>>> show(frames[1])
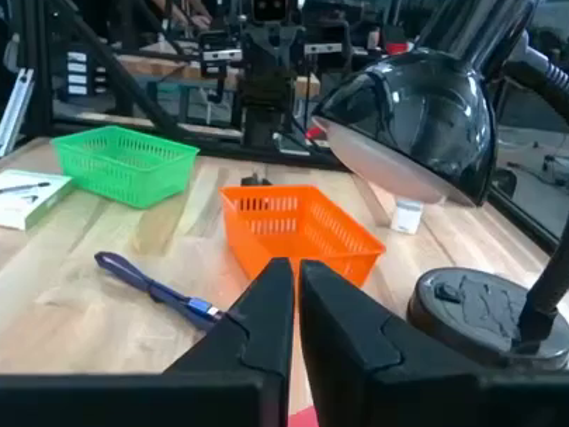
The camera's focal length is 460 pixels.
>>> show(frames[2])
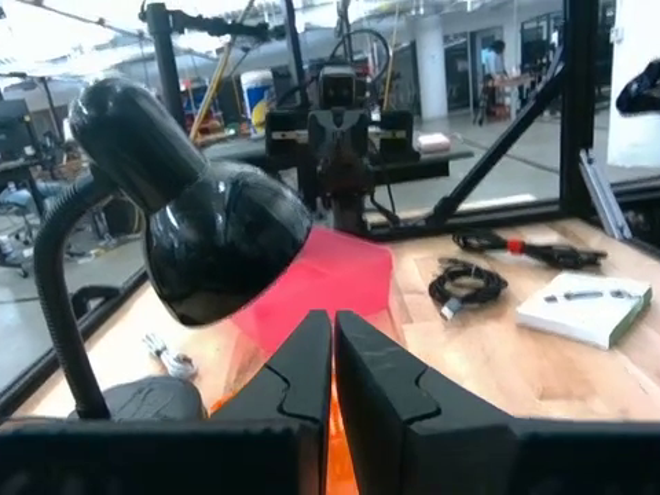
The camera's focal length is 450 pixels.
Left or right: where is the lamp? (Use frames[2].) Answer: left
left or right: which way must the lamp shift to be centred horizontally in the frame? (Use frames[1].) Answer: left
